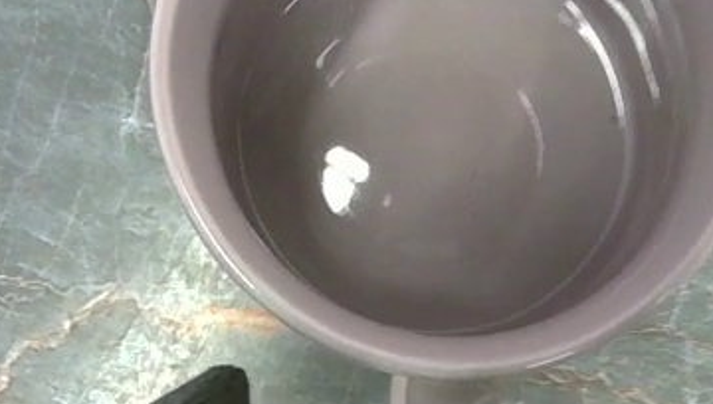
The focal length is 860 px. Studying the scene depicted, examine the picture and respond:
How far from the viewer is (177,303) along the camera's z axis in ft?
0.71

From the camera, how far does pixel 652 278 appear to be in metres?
0.13

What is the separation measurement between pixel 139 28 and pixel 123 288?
0.207ft

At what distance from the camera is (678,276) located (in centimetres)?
12.3

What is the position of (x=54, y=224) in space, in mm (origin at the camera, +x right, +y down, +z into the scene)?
(-71, 6, 219)

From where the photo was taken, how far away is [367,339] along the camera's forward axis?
0.12m

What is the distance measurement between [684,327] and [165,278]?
0.435 feet

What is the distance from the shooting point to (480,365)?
0.12 metres

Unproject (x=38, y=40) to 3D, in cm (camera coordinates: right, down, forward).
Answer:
(-7.4, -3.8, 22.2)

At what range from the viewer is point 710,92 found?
0.14 m

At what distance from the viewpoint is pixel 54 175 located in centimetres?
22.0

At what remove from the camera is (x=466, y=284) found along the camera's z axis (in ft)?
0.65

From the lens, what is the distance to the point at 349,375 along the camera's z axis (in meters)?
0.21

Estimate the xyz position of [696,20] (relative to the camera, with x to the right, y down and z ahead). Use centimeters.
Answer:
(5.7, -3.1, 13.9)
